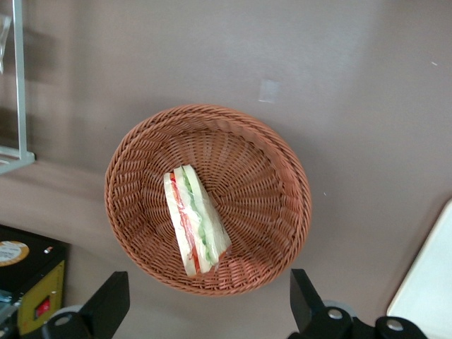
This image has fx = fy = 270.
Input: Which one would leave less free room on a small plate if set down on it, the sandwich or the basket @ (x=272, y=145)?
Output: the basket
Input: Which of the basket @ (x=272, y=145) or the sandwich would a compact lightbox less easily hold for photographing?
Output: the basket
